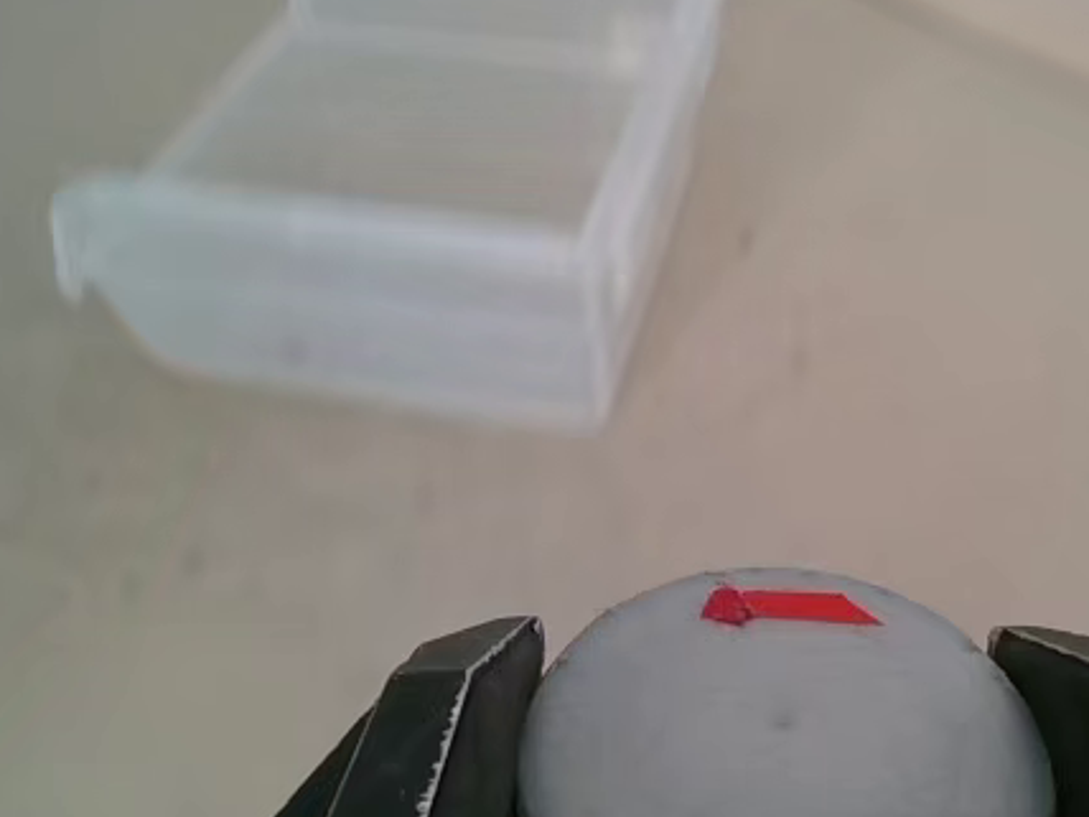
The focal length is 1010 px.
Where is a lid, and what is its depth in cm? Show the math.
Location: (787, 790)
Edge pixels: (522, 805), (1052, 805)
Apparent size = 1052 - 522 = 530 px
Real size ≈ 4.3 cm
Depth = focal length × real size / apparent size = 1010 × 4.3 / 530 = 8.2 cm
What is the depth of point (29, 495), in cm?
18.2
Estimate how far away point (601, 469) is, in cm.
18.7
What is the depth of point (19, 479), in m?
0.184
